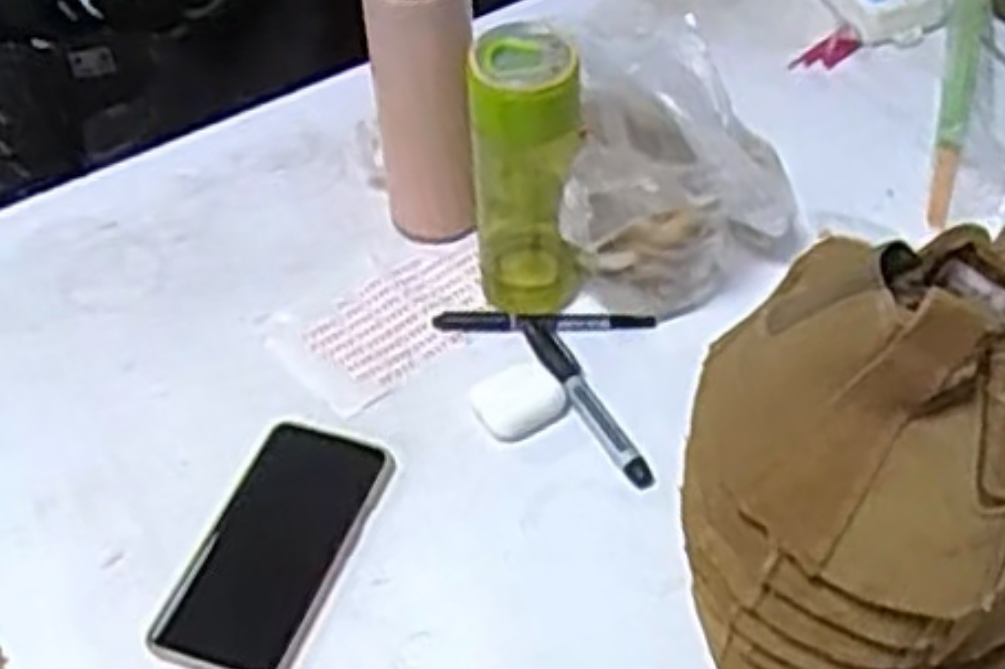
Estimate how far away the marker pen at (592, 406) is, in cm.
85.6
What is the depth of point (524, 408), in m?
0.843
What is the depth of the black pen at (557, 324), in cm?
89.9
